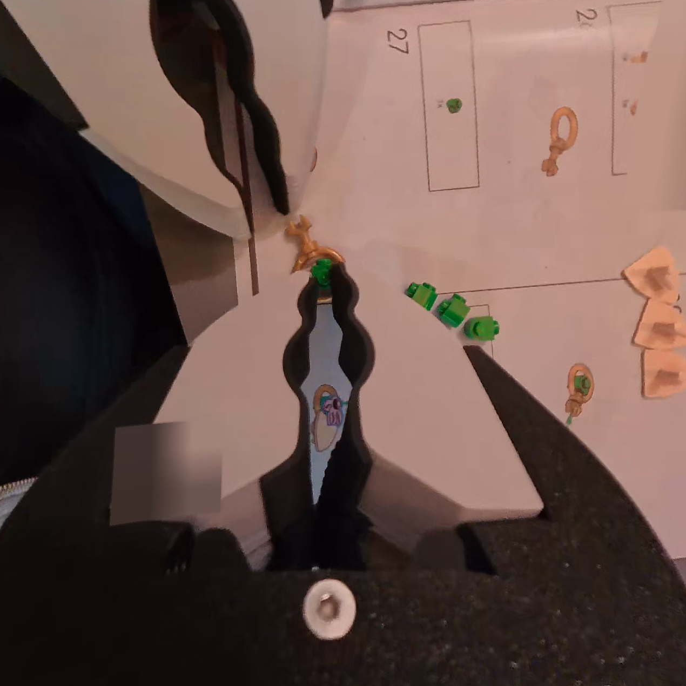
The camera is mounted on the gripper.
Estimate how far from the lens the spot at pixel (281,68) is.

Close to 105 millimeters.

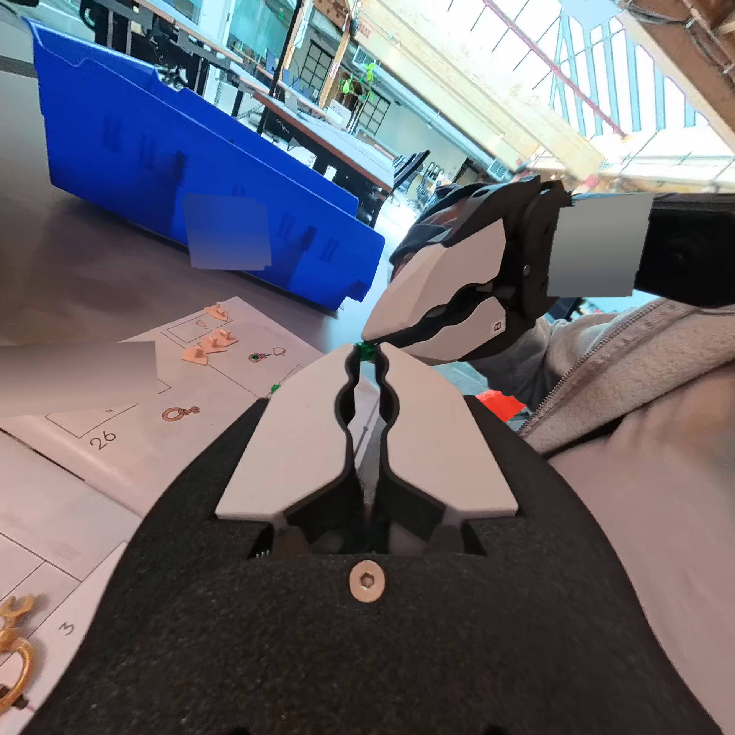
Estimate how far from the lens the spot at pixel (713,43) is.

Close to 2920 millimeters.

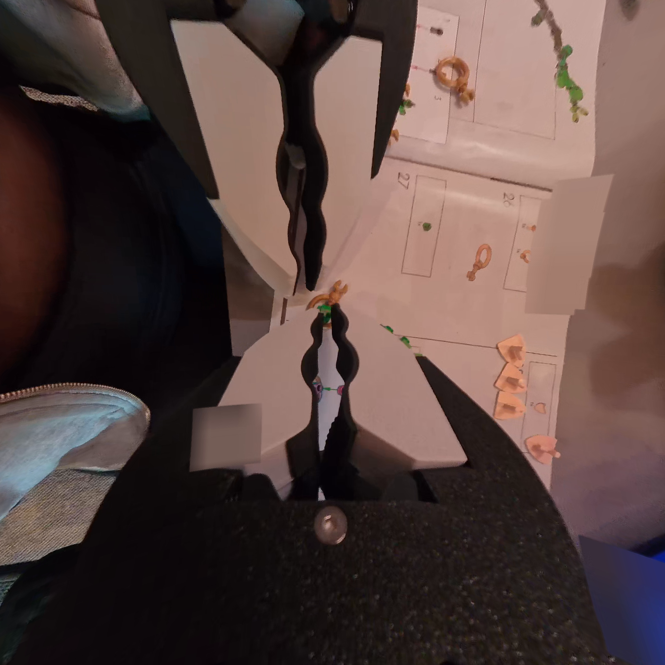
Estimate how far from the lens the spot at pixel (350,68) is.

Close to 91 millimeters.

